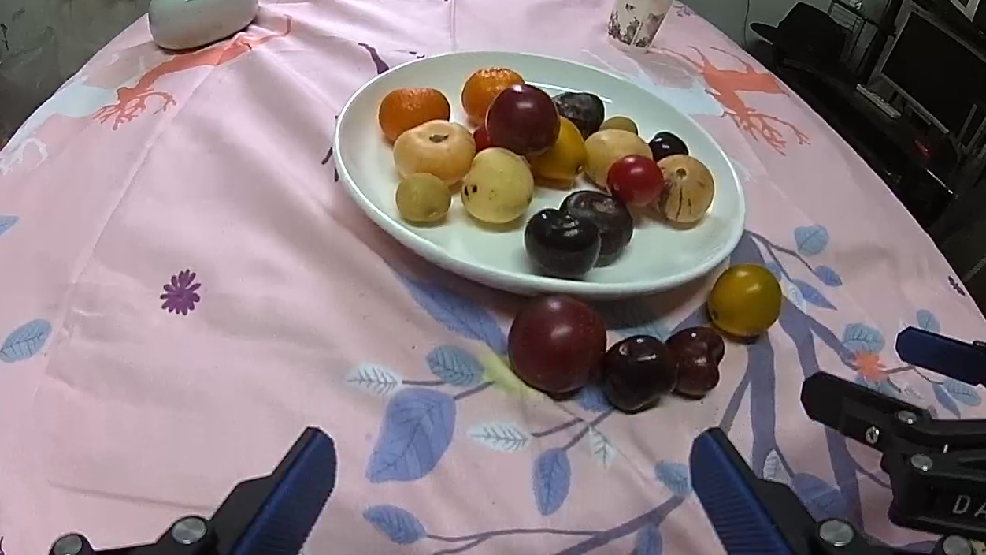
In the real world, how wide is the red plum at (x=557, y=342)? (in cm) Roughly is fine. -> Maybe 4cm.
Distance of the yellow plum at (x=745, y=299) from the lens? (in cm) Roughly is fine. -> I'd estimate 23cm.
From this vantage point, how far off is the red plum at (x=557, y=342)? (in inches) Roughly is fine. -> Estimated at 7in.
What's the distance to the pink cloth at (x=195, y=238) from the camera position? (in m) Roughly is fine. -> It's roughly 0.23m from the lens.
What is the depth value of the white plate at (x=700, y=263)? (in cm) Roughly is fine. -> 23cm.
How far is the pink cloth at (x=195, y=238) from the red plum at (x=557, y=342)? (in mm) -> That's roughly 207mm.
